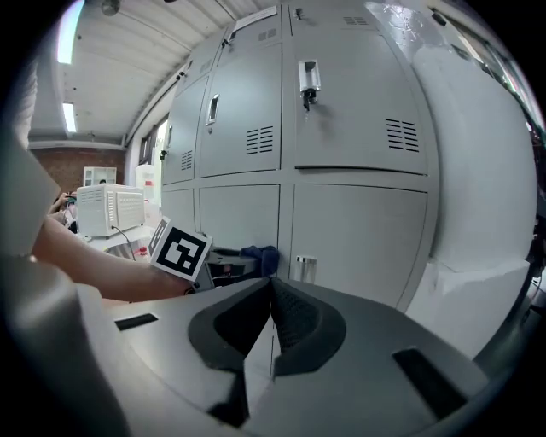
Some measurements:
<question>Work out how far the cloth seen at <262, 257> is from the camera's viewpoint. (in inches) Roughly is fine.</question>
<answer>The cloth seen at <262, 257> sits about 10 in away.</answer>
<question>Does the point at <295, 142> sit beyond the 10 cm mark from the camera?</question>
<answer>Yes</answer>
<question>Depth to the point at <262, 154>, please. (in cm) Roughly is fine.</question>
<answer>Somewhere near 27 cm.</answer>
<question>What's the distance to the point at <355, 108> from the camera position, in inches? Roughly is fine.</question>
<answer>Estimated at 7 in.</answer>
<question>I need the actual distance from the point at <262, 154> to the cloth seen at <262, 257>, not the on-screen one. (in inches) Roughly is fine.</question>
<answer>It comes to 9 in.</answer>
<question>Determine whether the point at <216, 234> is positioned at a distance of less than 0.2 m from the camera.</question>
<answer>No</answer>
